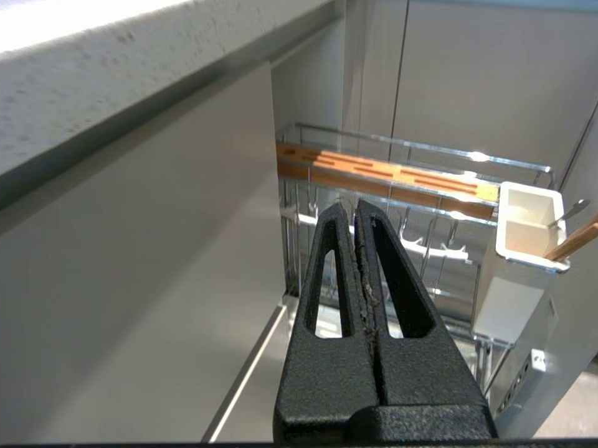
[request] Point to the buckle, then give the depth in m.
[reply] I can't spot any buckle.
[request] Point to the pulled-out dish rack, then give the depth in m.
[reply] column 413, row 187, 0.58 meters
